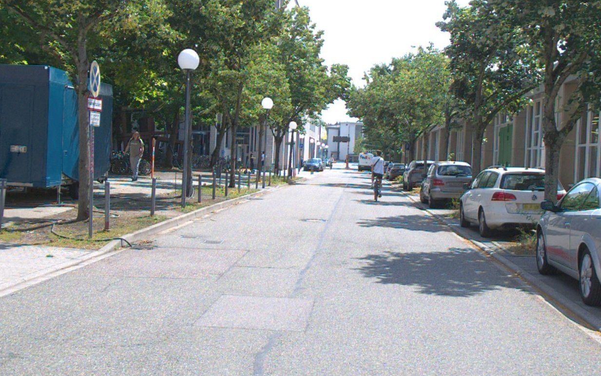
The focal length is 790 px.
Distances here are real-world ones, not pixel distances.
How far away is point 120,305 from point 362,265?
4873 mm

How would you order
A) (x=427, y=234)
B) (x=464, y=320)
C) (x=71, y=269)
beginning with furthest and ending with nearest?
1. (x=427, y=234)
2. (x=71, y=269)
3. (x=464, y=320)

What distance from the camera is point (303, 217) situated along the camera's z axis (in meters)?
21.0

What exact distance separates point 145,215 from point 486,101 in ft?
37.2

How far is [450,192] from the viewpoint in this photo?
27.9 m

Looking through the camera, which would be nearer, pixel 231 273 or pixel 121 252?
pixel 231 273

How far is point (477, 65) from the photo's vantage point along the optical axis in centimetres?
2279

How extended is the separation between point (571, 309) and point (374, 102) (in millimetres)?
40588

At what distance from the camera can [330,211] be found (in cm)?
2409

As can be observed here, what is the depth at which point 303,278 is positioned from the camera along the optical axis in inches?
422

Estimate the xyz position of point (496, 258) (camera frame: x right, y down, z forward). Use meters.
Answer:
(3.37, 1.15, 13.64)

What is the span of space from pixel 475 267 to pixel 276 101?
30394 millimetres

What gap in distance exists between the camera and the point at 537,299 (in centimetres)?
952

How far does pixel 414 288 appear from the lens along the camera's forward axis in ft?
33.0

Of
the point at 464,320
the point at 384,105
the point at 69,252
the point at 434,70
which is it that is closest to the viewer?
the point at 464,320

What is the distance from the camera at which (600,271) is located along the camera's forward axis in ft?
28.1

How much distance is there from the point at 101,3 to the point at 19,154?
4.33m

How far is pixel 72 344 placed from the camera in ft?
21.3

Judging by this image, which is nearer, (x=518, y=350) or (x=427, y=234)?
(x=518, y=350)

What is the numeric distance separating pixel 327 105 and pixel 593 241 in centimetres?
4525

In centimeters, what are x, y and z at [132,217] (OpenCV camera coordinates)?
(-361, 61, 1691)

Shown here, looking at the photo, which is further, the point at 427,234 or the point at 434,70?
the point at 434,70

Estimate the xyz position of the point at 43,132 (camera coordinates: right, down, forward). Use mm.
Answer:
(-5730, -1179, 17396)
